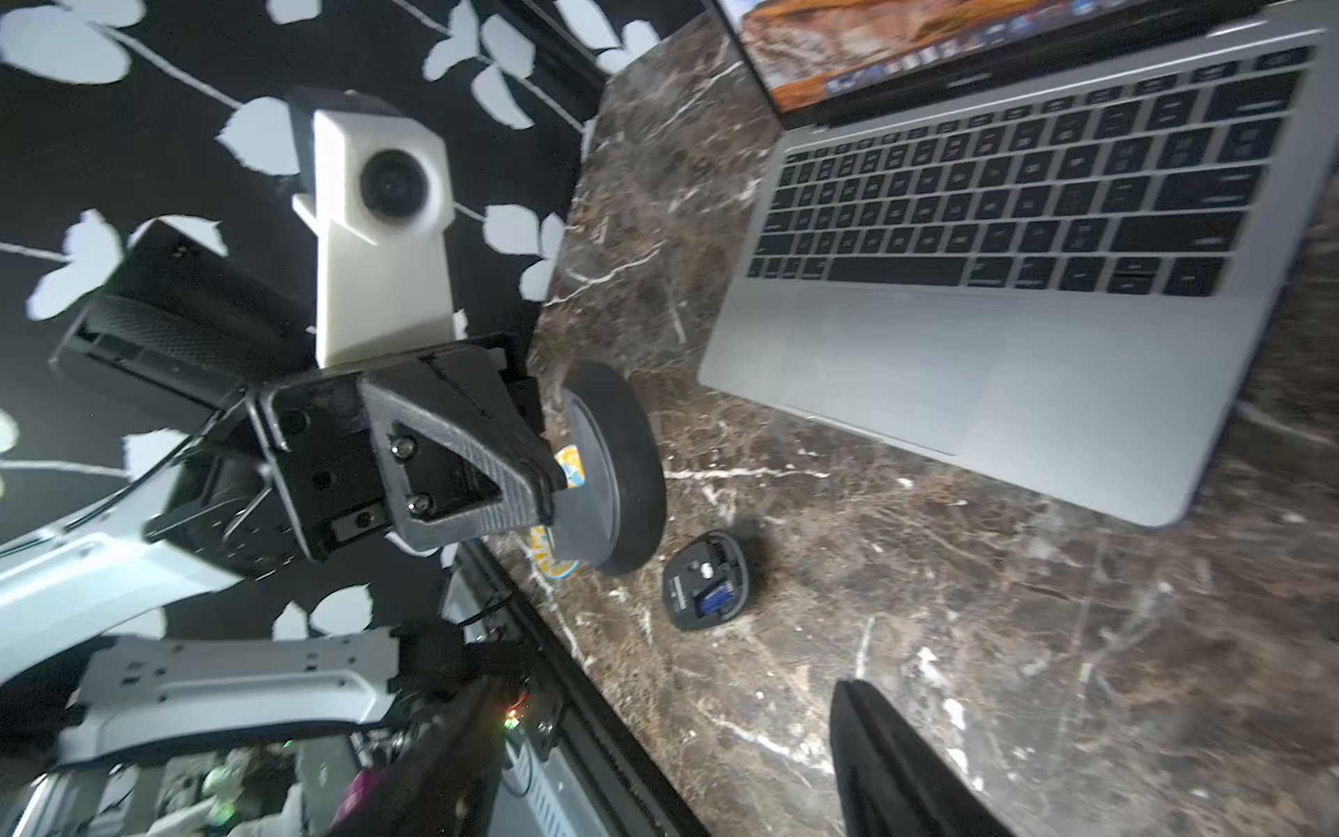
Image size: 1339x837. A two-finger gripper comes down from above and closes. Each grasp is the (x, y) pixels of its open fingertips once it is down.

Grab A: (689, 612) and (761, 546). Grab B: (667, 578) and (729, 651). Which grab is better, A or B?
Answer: B

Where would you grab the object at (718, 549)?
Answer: [[709, 526], [740, 644]]

